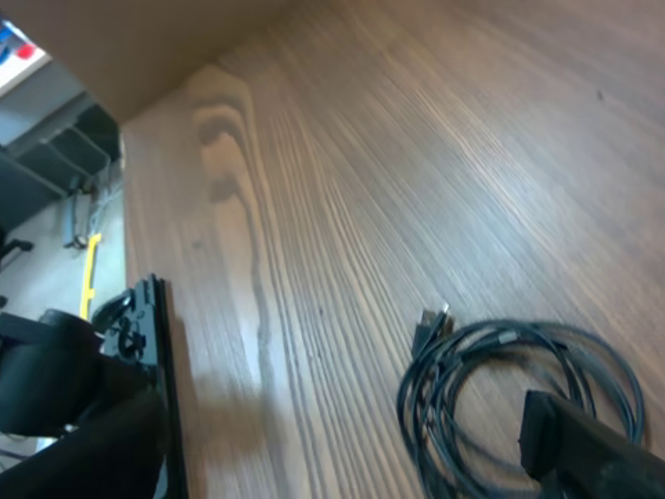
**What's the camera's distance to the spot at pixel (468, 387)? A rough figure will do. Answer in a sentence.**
Its depth is about 32 centimetres.

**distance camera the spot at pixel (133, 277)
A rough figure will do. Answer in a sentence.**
I'd estimate 57 centimetres.

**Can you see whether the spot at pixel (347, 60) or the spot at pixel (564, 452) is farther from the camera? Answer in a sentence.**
The spot at pixel (347, 60) is the farther one.

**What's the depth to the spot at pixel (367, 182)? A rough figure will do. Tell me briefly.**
Maybe 47 centimetres.

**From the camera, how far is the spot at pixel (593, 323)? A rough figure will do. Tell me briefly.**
31 centimetres, roughly.

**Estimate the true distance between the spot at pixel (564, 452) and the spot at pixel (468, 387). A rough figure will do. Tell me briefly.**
approx 26 centimetres

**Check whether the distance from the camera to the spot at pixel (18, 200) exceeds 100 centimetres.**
Yes

